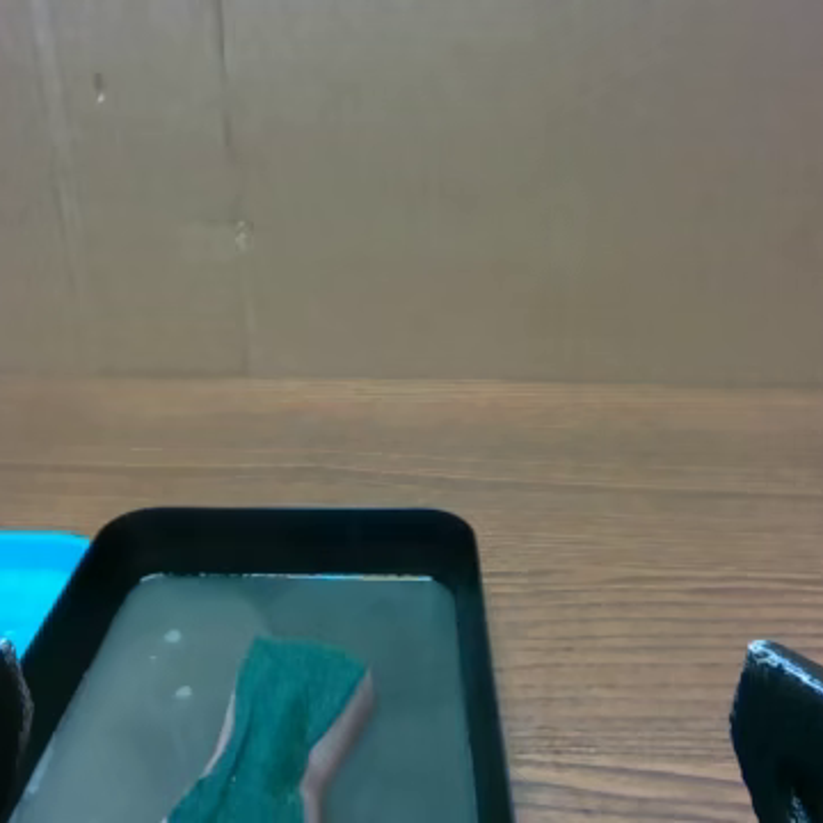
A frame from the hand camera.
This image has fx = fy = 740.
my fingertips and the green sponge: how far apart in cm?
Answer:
20.7 centimeters
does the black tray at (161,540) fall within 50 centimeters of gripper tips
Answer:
yes
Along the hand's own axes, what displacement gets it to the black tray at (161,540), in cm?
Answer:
left 11.3 centimeters, down 15.2 centimeters, forward 25.1 centimeters
